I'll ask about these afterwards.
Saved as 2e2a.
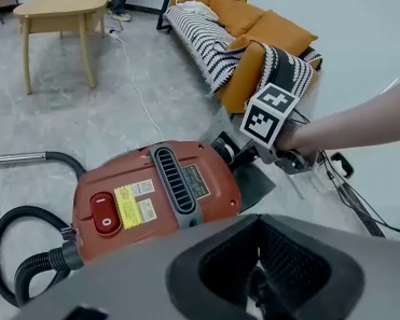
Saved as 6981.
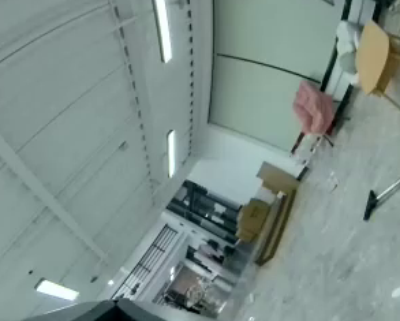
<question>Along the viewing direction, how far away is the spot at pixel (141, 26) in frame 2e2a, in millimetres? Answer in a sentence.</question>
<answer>The spot at pixel (141, 26) in frame 2e2a sits 1690 mm from the camera.</answer>
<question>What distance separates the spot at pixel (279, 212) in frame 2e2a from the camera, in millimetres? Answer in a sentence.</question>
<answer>The spot at pixel (279, 212) in frame 2e2a lies at roughly 779 mm from the camera.</answer>
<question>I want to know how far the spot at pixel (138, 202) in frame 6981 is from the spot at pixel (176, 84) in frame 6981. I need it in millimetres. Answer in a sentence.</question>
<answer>As the crow flies, the spot at pixel (138, 202) in frame 6981 to the spot at pixel (176, 84) in frame 6981 is 2431 mm.</answer>
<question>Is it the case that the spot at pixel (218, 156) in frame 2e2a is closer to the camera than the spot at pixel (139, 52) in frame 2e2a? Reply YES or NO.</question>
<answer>YES</answer>
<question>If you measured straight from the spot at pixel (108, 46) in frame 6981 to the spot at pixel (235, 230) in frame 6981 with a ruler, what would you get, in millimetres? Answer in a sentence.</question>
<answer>In the real scene, the spot at pixel (108, 46) in frame 6981 and the spot at pixel (235, 230) in frame 6981 are separated by 5406 mm, point to point.</answer>
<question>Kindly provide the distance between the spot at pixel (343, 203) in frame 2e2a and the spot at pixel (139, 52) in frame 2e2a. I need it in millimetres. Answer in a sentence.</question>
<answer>Between the spot at pixel (343, 203) in frame 2e2a and the spot at pixel (139, 52) in frame 2e2a, the distance is 2102 mm.</answer>
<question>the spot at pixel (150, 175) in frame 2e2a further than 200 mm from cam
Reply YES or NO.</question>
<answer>YES</answer>
